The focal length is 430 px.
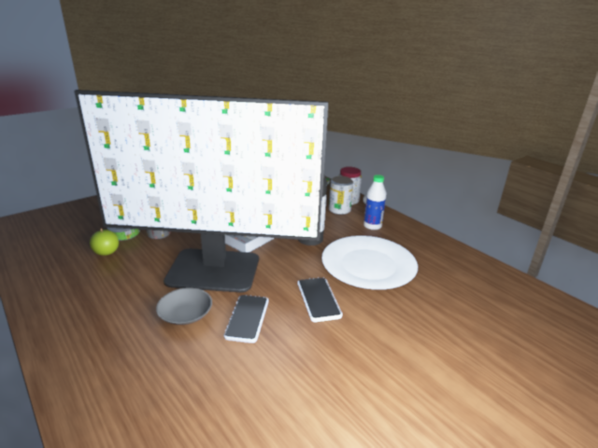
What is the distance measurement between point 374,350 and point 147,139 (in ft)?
2.200

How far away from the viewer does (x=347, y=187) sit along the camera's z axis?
1.368m

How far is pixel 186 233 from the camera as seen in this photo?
4.199 ft

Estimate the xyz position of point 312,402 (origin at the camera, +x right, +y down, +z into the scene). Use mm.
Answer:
(24, 322, 773)

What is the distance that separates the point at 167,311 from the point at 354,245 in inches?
21.40

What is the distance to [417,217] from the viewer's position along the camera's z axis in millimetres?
2815

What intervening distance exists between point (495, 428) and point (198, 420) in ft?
1.674

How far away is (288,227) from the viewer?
1.035 metres

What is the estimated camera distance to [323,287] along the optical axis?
1.059m

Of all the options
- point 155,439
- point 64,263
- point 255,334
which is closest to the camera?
point 155,439

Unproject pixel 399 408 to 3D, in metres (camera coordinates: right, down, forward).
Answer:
(0.180, 0.330, 0.768)

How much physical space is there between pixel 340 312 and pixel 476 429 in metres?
0.356

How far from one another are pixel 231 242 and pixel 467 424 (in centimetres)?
74.0

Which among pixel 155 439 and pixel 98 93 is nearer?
pixel 155 439

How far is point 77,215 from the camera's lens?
1361 millimetres

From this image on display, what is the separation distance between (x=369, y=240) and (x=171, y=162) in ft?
1.962

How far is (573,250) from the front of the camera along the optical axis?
2513 mm

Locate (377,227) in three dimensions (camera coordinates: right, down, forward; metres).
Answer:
(0.246, 0.010, 1.338)

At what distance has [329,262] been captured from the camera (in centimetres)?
114.5

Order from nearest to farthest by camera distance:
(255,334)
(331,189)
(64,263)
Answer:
(255,334)
(64,263)
(331,189)

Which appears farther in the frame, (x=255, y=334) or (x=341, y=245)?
(x=341, y=245)

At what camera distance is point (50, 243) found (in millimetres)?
1212

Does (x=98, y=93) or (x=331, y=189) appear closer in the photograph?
(x=98, y=93)
